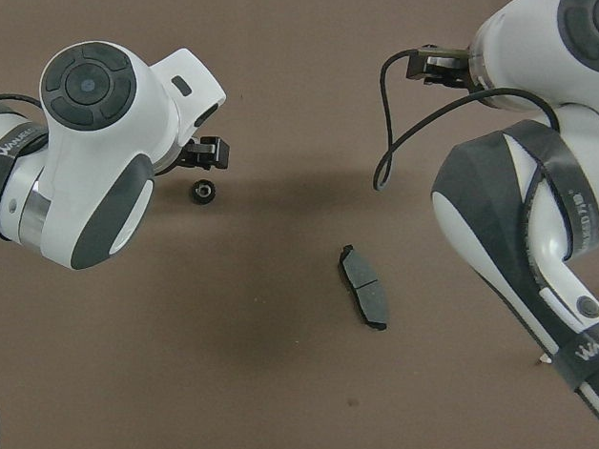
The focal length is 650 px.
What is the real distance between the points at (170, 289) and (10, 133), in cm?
38.9
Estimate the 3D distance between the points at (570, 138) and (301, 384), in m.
0.528
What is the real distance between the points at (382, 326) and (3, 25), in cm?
66.6
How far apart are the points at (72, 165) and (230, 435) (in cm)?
49.2
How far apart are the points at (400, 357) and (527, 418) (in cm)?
18.3
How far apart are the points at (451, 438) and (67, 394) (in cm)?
50.3
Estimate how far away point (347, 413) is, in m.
0.852
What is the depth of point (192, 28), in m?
0.922
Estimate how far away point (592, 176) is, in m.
0.409
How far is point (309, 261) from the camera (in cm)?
87.0
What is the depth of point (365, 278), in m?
0.859
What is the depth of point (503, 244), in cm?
42.2
